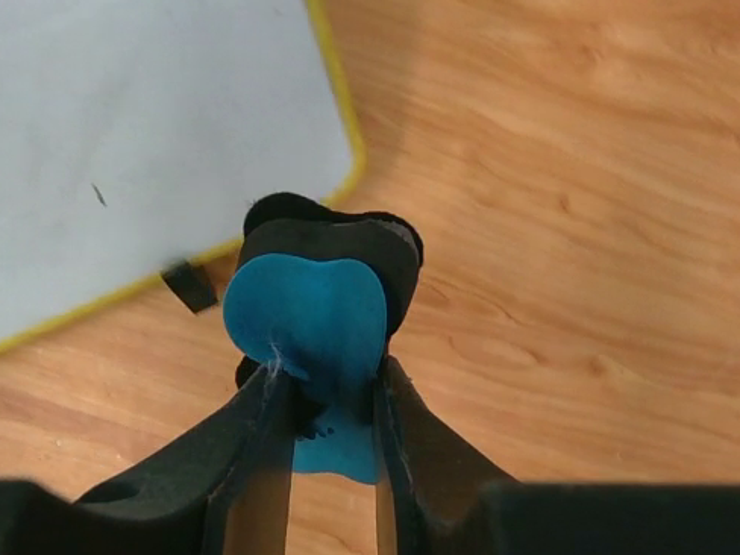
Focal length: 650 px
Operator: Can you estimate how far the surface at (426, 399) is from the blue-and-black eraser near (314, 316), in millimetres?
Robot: 212
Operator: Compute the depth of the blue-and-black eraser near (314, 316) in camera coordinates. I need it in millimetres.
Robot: 117
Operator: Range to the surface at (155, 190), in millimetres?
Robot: 256
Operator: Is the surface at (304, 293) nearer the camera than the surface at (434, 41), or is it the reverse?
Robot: surface at (304, 293)
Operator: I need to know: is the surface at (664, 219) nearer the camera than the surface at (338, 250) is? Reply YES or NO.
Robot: NO.
